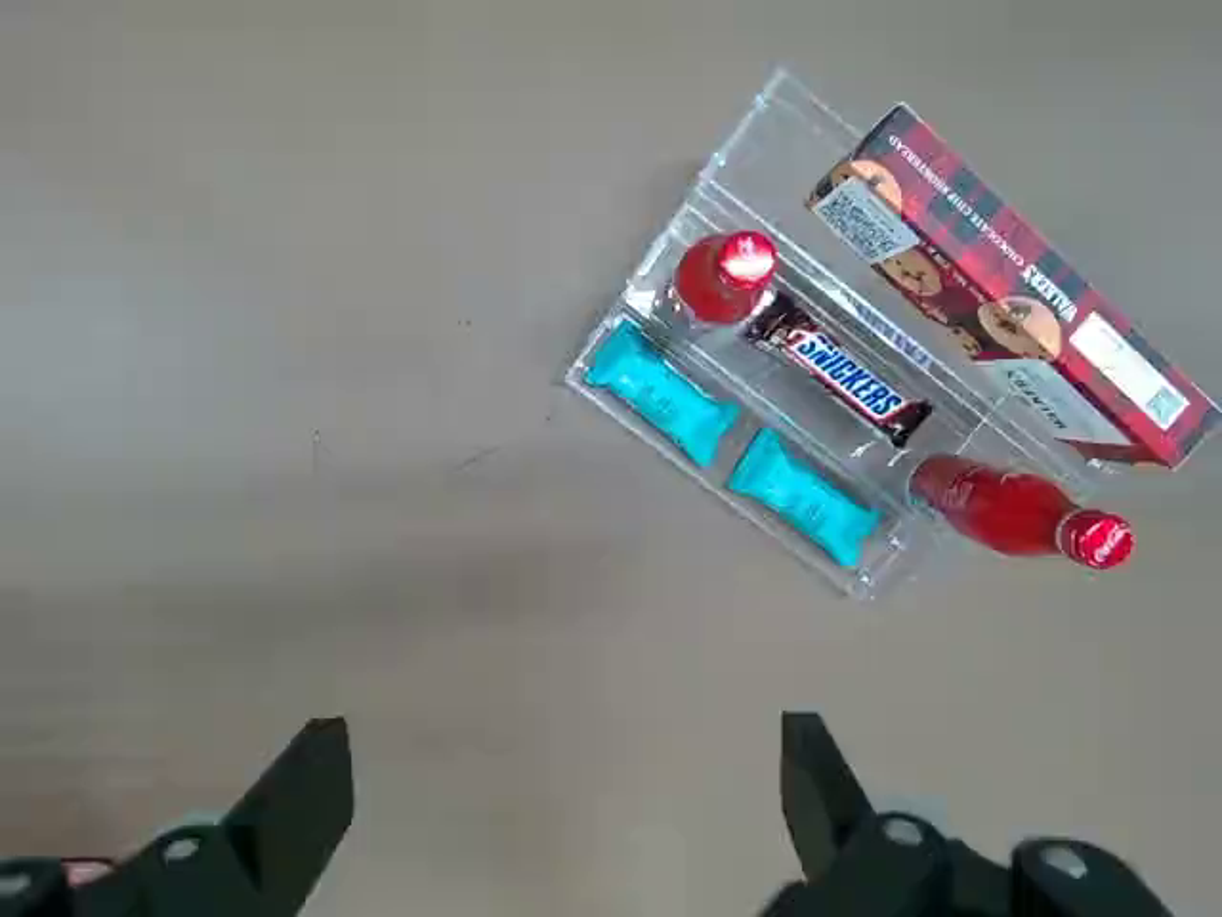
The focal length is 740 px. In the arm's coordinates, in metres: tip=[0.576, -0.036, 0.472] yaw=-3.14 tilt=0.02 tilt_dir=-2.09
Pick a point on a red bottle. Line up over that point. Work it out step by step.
Red bottle: at (1007, 511)
Spot straight below the gripper: (598, 474)
Offset right in the picture ≈ 0.241 m
Offset up in the picture ≈ -0.002 m
Picture right, in the arm's axes = (cos(yaw), sin(yaw)) = (cos(-3.14), sin(-3.14)) = (-1.000, -0.002)
Picture up, in the arm's axes = (-sin(yaw), cos(yaw)) = (0.002, -1.000)
Move = offset right × picture right + offset up × picture up = 0.241 × (-1.000, -0.002) + (-0.002) × (0.002, -1.000) = (-0.241, 0.002) m
New position = tip + move = (0.576, -0.036) + (-0.241, 0.002) = (0.335, -0.034) m
Length of the move = √((-0.241)² + 0.002²) = 0.241 m
Already lined up (within 0.02 m)? 0.241 ≥ 0.02, so no
